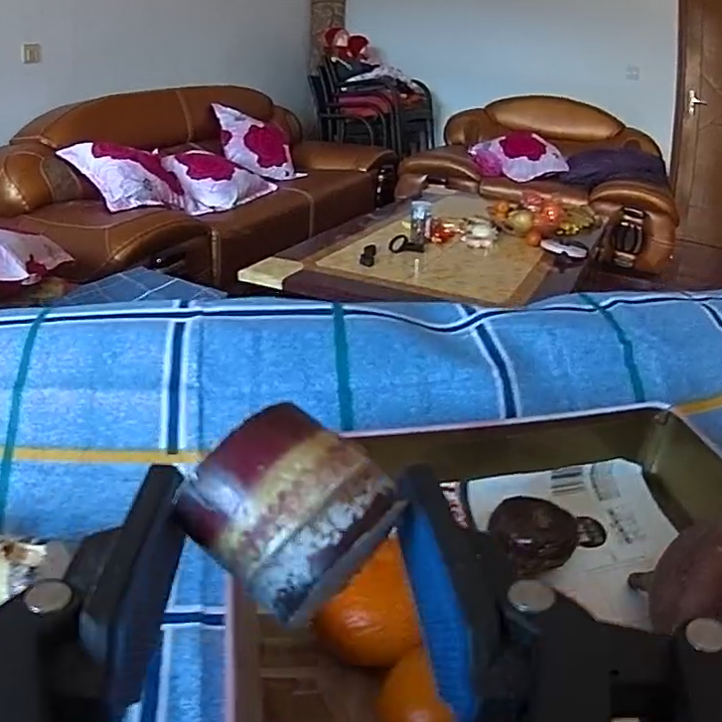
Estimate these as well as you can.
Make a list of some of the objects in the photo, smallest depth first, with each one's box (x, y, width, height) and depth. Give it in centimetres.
1. orange fruit: [314, 539, 107, 128], 17.0 cm
2. dark purple round fruit: [487, 496, 92, 82], 20.5 cm
3. wooden coffee table: [238, 188, 373, 119], 160.5 cm
4. pink and white pillow: [57, 142, 126, 71], 210.2 cm
5. pink and white pillow: [162, 150, 114, 66], 239.7 cm
6. brown leather sofa: [396, 95, 282, 179], 264.6 cm
7. pink and white pillow: [212, 103, 88, 78], 294.4 cm
8. pink and white pillow: [469, 131, 99, 51], 308.4 cm

